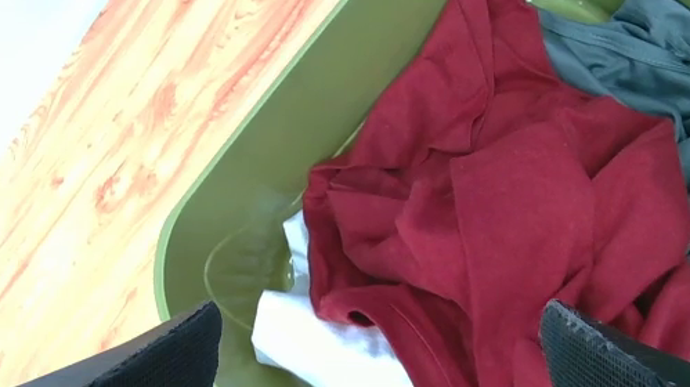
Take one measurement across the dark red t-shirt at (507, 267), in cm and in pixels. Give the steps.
Actual size ≈ 22.4 cm
Edges: (312, 286), (685, 251)
Apparent size = √((685 − 312)² + (286 − 251)²) = 375 px
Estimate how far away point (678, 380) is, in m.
0.088
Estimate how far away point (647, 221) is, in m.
0.287
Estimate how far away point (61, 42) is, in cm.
59.3
